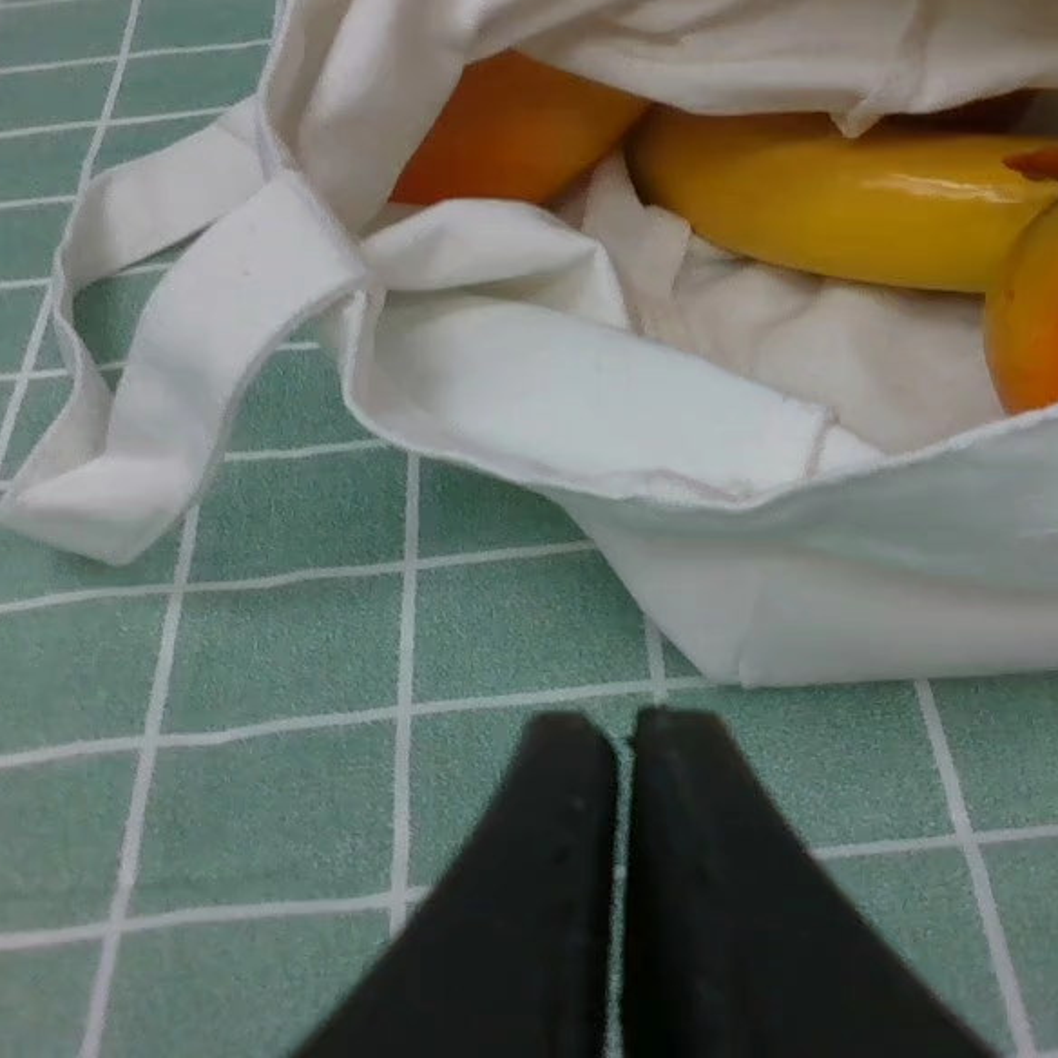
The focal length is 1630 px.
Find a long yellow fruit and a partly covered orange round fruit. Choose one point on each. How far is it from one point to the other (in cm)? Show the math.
Long yellow fruit: at (897, 209), depth ≈ 35.1 cm
Partly covered orange round fruit: at (535, 122), depth ≈ 36.0 cm
Difference in the image plane ≈ 8.1 cm
Depth difference = 36.0 - 35.1 = 0.9 cm
Total distance = √(difference in the image plane² + depth difference²) = √(8.1² + 0.9²) = 8.1 cm
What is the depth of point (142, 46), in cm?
52.9
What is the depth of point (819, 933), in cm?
8.5
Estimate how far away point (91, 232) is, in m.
0.42
